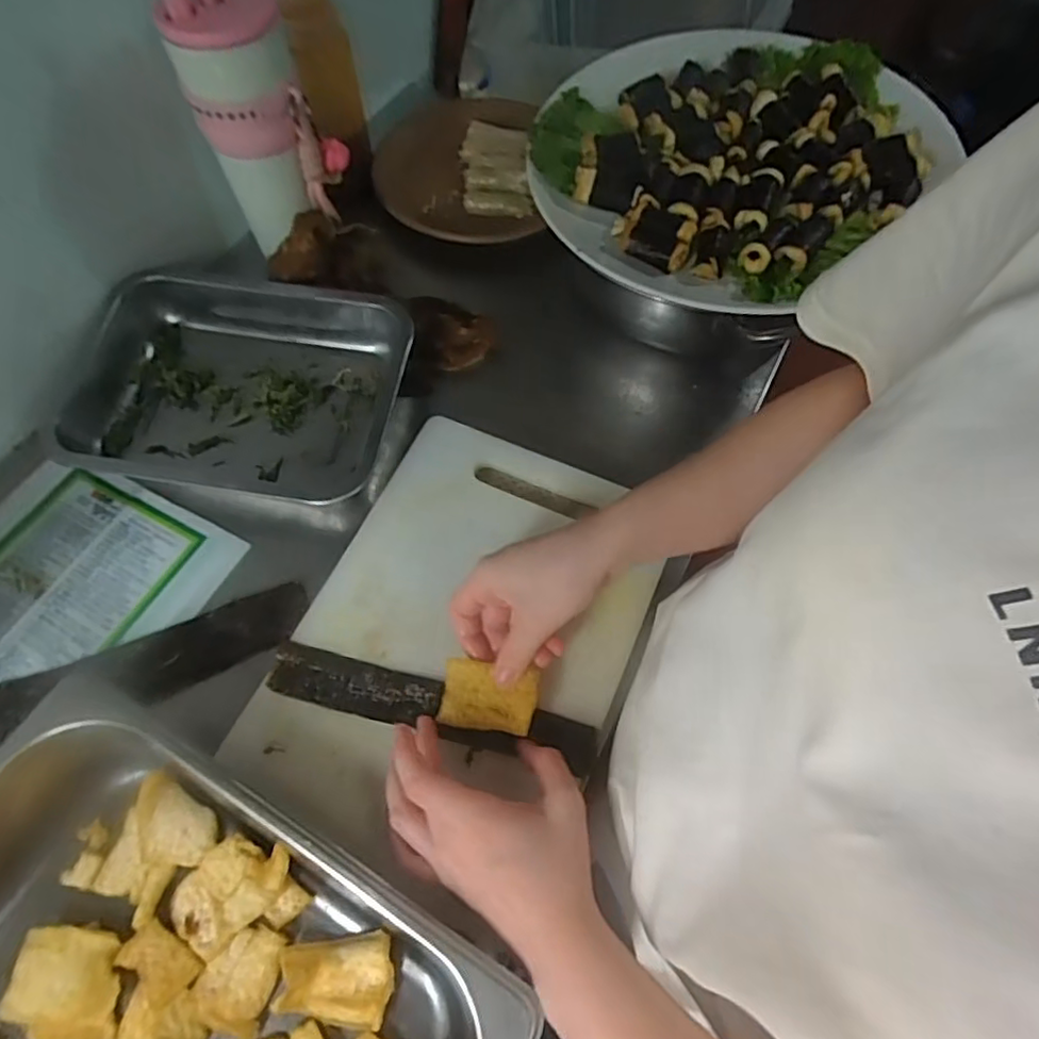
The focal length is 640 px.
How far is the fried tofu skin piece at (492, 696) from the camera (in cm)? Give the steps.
Edges: (443, 689), (538, 702)
Real size ≈ 6.0 cm
Apparent size = sqrt((538 - 443)^2 + (702 - 689)^2) = 96 px
Distance from the camera = focal length * real size / apparent size = 640 * 6.0 / 96 = 40.0 cm
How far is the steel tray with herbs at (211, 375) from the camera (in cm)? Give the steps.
Edges: (87, 364), (393, 409)
Real size ≈ 25.0 cm
Apparent size = sqrt((393 - 87)^2 + (409 - 364)^2) = 309 px
Distance from the camera = focal length * real size / apparent size = 640 * 25.0 / 309 = 51.8 cm
